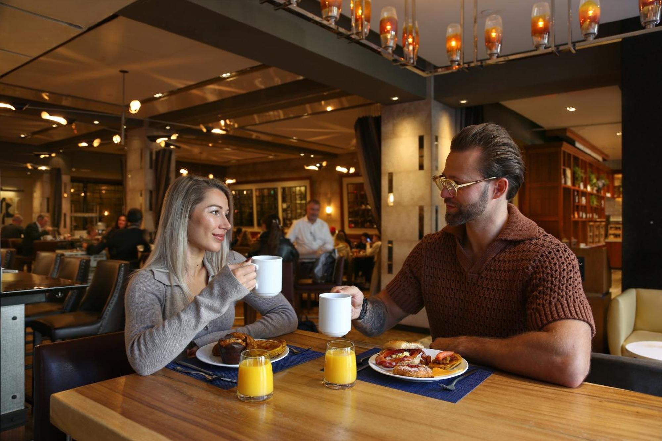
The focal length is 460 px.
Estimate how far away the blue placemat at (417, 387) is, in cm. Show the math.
Edge pixels: (357, 356), (485, 379)
Actual span ≈ 36.1 cm
Span in the image = √((485 − 357)² + (379 − 356)²) = 130 px
Depth = focal length × actual span ÷ span in the image = 460 × 36.1 ÷ 130 = 127.7 cm
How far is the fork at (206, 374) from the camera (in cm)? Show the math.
Edge pixels: (175, 367), (236, 383)
Actual span ≈ 18.1 cm
Span in the image = √((236 − 175)² + (383 − 367)²) = 63 px
Depth = focal length × actual span ÷ span in the image = 460 × 18.1 ÷ 63 = 132.2 cm
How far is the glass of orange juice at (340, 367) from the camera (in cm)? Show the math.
Edge pixels: (340, 339), (340, 389)
Actual span ≈ 13.3 cm
Span in the image = 389 − 339 = 50 px
Depth = focal length × actual span ÷ span in the image = 460 × 13.3 ÷ 50 = 122.4 cm
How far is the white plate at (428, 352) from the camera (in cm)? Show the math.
Edge pixels: (368, 364), (468, 364)
Actual span ≈ 29.1 cm
Span in the image = 468 − 368 = 100 px
Depth = focal length × actual span ÷ span in the image = 460 × 29.1 ÷ 100 = 133.9 cm
